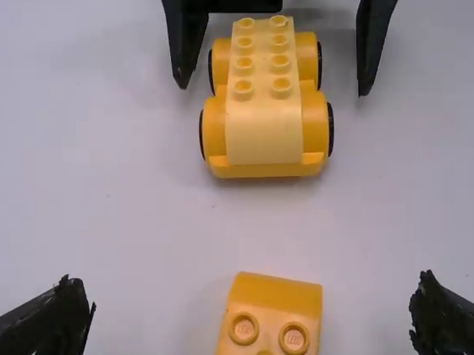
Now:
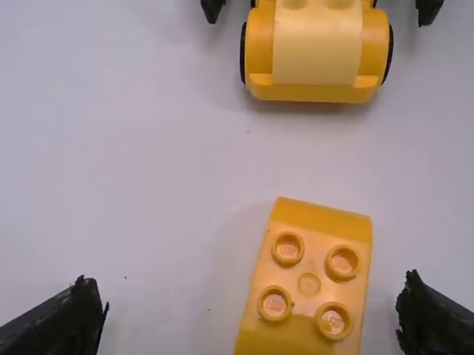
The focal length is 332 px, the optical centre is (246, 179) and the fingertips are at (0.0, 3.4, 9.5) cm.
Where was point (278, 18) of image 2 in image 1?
[228, 110]
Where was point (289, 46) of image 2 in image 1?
[239, 134]
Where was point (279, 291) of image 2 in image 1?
out of view
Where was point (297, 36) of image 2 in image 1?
[245, 125]
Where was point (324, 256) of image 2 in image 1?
[277, 333]
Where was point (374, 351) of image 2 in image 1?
out of view
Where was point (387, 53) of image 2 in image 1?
[328, 131]
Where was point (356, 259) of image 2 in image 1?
[306, 335]
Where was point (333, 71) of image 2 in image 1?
[280, 151]
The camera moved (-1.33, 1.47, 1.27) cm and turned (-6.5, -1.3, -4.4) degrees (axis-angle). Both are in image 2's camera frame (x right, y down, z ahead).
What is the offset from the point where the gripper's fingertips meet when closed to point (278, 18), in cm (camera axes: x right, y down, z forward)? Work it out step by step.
In image 1: (228, 110)
Lens distortion: small
With the camera's turn undone = (228, 110) rotated by (6.5, 1.3, 4.4) degrees = (242, 69)
Disparity in y = 69 - 18 = 51 px
Pixels from centre = 69 - 179 = -110 px
Depth = (focal length × move down - pixels from centre × move ahead) / disparity = (332 × 1.47 - (-110) × 1.27) / 51 = (488.04 - (-139.7)) / 51 = 627.74 / 51 = 12.3 cm
Right of the camera = (x - centre x) × depth / focal length = (278 - 246) × 12.3 / 332 = 1.2 cm
Down from the camera = (y - centre y) × depth / focal length = (18 - 179) × 12.3 / 332 = -6.0 cm
From the fingertips = (right, down, depth) - fingertips = (1.2, -6.0, 12.3) - (0.0, 3.4, 9.5) = (1.2, -9.4, 2.8) cm
If I closed now, would that point be between the fingertips? no
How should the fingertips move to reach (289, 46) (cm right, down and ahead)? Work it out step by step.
In image 1: (239, 134)
Lens distortion: small
With the camera's turn undone = (239, 134) rotated by (6.5, 1.3, 4.4) degrees = (251, 95)
Disparity in y = 95 - 46 = 49 px
Pixels from centre = 95 - 179 = -84 px
Depth = (focal length × move down - pixels from centre × move ahead) / disparity = (332 × 1.47 - (-84) × 1.27) / 49 = (488.04 - (-106.68)) / 49 = 594.72 / 49 = 12.1 cm
Right of the camera = (x - centre x) × depth / focal length = (289 - 246) × 12.1 / 332 = 1.6 cm
Down from the camera = (y - centre y) × depth / focal length = (46 - 179) × 12.1 / 332 = -4.8 cm
From the fingertips = (right, down, depth) - fingertips = (1.6, -4.8, 12.1) - (0.0, 3.4, 9.5) = (1.6, -8.2, 2.6) cm
If I closed now, would that point be between the fingertips? no
